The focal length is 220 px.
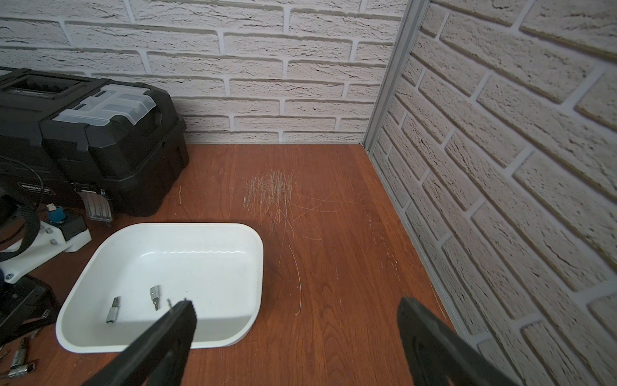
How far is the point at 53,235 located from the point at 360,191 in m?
0.52

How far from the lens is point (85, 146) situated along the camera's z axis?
1.041 ft

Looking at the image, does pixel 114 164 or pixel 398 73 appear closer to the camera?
pixel 114 164

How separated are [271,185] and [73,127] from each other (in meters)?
0.35

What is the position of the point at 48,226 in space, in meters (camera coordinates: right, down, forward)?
(-0.282, 0.039, 0.243)

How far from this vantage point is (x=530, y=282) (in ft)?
0.96

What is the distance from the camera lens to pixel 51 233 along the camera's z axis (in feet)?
0.78

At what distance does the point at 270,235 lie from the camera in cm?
43.6

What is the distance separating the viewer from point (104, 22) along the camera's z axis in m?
0.44

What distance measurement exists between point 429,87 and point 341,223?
12.87 inches

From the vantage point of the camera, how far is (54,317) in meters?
0.29

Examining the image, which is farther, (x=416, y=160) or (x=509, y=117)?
(x=416, y=160)

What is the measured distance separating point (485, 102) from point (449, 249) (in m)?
0.25

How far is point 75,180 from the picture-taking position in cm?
36.1

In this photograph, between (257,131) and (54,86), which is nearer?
(54,86)

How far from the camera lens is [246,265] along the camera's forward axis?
38.5 cm

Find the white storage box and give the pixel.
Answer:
(136, 331)

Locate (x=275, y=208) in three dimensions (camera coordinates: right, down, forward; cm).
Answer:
(-5.0, 3.9, 48.1)
